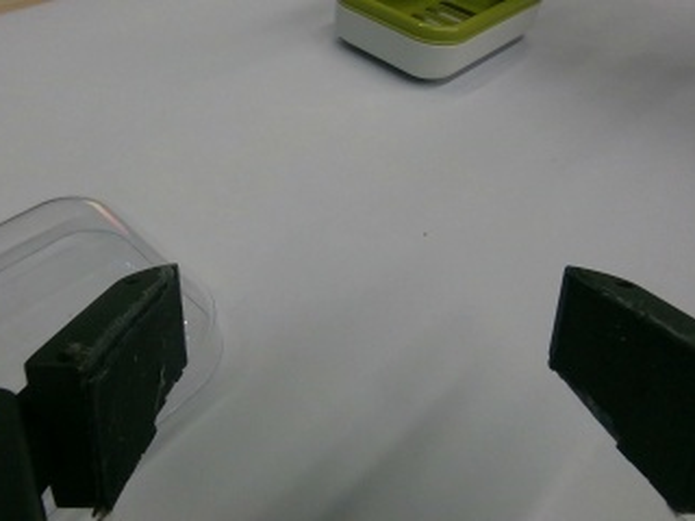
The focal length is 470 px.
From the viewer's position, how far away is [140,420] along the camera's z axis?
76mm

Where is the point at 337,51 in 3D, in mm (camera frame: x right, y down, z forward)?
(-7, -140, 315)

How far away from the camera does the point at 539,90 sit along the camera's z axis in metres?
0.304

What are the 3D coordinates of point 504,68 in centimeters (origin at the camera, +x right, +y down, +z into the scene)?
(10.5, -12.8, 31.8)

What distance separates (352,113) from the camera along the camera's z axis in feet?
0.889

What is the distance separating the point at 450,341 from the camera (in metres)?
0.182

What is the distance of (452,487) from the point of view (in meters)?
0.149

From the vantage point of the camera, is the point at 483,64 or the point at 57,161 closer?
the point at 57,161

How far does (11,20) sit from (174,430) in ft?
1.040

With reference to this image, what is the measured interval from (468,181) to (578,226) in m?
0.056

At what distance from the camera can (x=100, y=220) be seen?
202 millimetres

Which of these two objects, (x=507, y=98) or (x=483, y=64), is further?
(x=483, y=64)

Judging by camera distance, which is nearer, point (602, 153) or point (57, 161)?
point (57, 161)

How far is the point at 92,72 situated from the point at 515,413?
0.954 ft

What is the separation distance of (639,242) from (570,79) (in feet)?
0.471

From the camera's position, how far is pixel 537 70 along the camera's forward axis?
32.0 centimetres

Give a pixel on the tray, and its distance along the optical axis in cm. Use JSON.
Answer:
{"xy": [431, 33], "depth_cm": 27.0}

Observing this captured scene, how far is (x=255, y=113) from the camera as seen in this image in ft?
0.864
